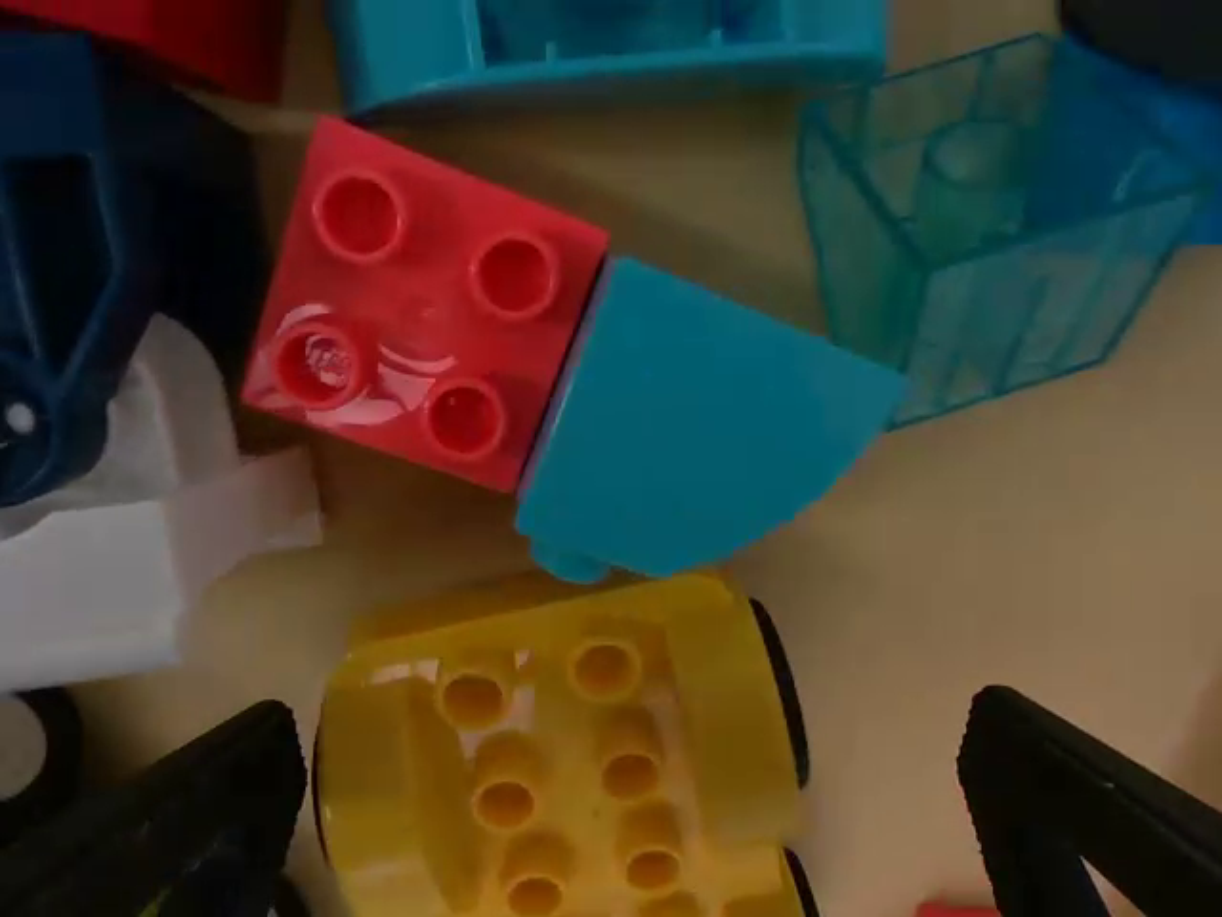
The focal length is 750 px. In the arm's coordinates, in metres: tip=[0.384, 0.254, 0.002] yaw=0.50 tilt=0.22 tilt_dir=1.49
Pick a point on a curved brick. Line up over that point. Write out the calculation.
Curved brick: pixel (699, 421)
Going straight down, the gripper lands at: (631, 736)
Offset right in the image ≈ 0.007 m
Offset up in the image ≈ 0.042 m
Image right, in the arm's axes = (cos(yaw), sin(yaw)) = (cos(0.50), sin(0.50)) = (0.878, 0.479)
Image up, in the arm's axes = (-sin(yaw), cos(yaw)) = (-0.479, 0.878)
Move = offset right · image right + offset up · image up = 0.007 · (0.878, 0.479) + 0.042 · (-0.479, 0.878) = (-0.014, 0.040) m
New position = tip + move = (0.384, 0.254) + (-0.014, 0.040) = (0.370, 0.294) m
Length of the move = √((-0.014)² + 0.040²) = 0.042 m
Lined up before the move (within 0.02 m)? 0.042 ≥ 0.02, so no
